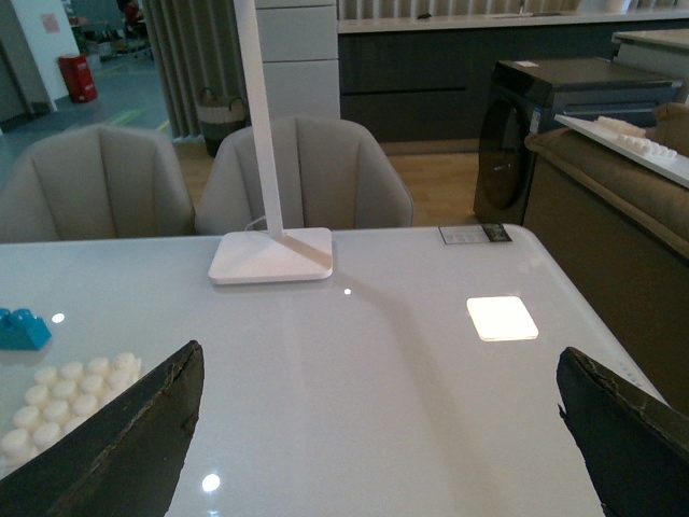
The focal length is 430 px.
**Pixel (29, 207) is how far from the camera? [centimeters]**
98.6 centimeters

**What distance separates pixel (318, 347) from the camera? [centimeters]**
61.6 centimeters

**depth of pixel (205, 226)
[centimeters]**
94.0 centimeters

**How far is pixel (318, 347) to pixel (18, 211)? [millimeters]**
824 millimeters

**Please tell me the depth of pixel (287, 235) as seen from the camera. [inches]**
33.6 inches

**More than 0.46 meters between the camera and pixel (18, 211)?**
yes

